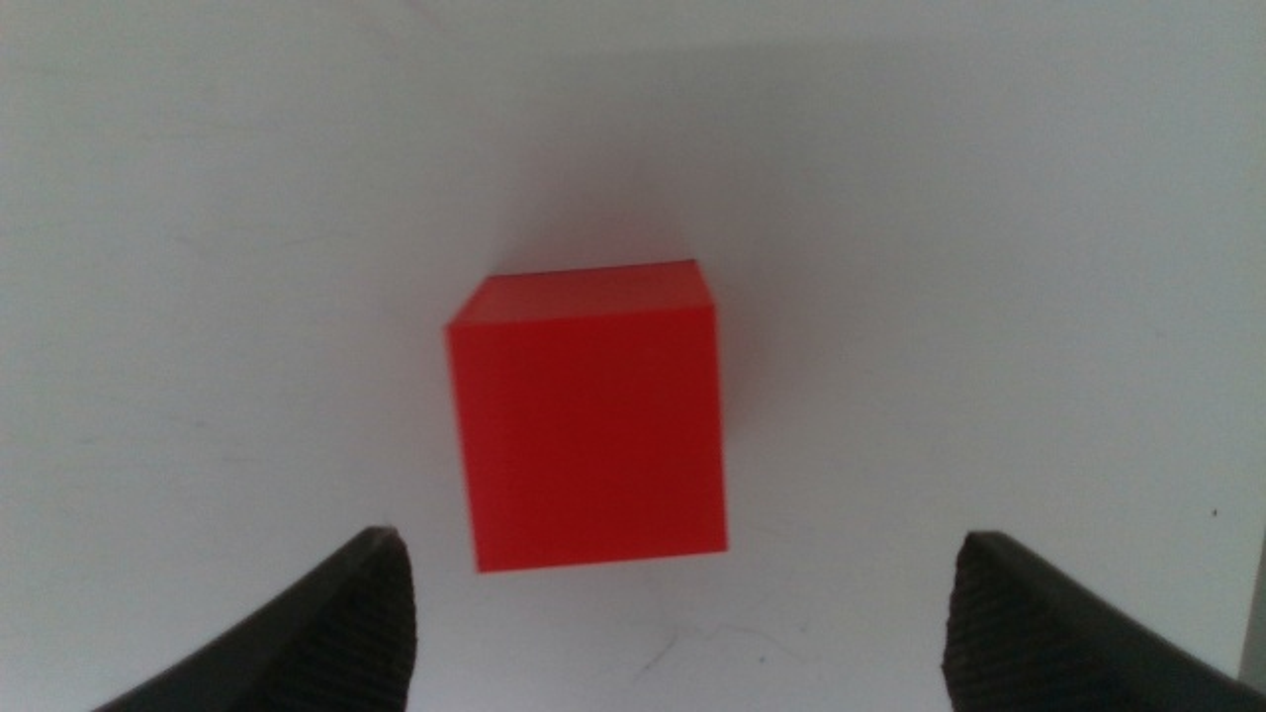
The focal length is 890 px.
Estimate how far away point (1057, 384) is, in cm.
21.9
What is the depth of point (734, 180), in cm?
20.3
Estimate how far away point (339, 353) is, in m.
0.211
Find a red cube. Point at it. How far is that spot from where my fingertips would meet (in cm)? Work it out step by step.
Where the fingertips would meet: at (683, 592), depth: about 11.9 cm
Red cube: at (588, 418), depth: about 16.1 cm
Forward = object depth - fingertip depth = 16.1 - 11.9 = 4.2 cm
Right of the fingertips: about -1.5 cm
Down from the fingertips: about -2.0 cm
Straight-line distance = sqrt(forward^2 + right^2 + down^2) = sqrt(4.2^2 + (-1.5)^2 + (-2.0)^2) = 4.9 cm
